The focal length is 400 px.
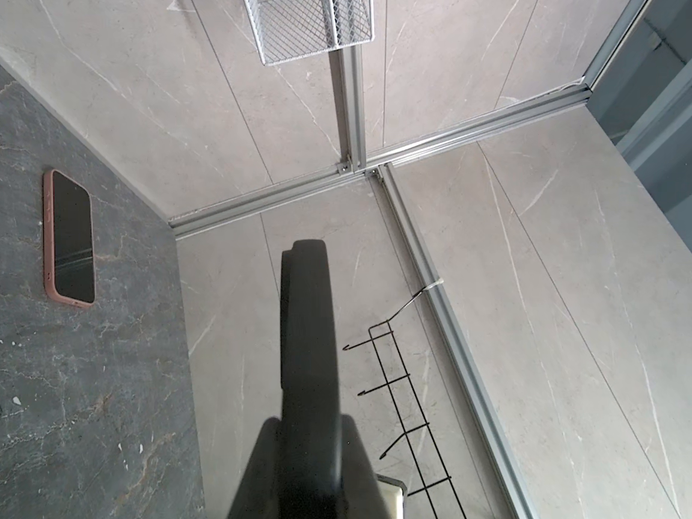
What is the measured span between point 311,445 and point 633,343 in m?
0.849

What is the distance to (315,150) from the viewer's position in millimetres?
810

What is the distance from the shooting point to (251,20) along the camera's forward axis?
0.373 meters

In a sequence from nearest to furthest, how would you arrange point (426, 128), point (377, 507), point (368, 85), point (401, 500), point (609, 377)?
point (377, 507)
point (401, 500)
point (368, 85)
point (609, 377)
point (426, 128)

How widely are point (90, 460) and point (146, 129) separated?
43.6 cm

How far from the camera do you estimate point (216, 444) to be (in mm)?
750

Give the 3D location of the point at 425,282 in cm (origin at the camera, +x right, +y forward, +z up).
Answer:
(14.8, 79.2, -3.6)

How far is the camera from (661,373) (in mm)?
738

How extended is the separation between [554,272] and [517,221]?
113 mm

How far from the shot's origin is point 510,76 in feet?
2.638

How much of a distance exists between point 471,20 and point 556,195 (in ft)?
1.274

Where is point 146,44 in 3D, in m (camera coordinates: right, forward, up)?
(-0.259, 0.481, 0.262)

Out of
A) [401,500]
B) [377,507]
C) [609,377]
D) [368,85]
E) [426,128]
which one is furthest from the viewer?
[426,128]

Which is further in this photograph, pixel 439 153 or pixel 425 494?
pixel 439 153

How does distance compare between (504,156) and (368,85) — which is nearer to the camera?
(368,85)

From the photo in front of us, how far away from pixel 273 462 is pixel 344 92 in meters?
0.651

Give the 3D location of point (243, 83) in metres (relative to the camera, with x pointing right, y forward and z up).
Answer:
(-0.161, 0.594, 0.257)

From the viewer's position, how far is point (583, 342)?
762 mm

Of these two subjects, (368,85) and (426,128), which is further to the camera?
(426,128)

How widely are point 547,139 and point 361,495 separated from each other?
969 mm

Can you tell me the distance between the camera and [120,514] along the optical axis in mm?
444

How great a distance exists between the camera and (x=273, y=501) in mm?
72

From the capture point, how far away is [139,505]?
479 millimetres
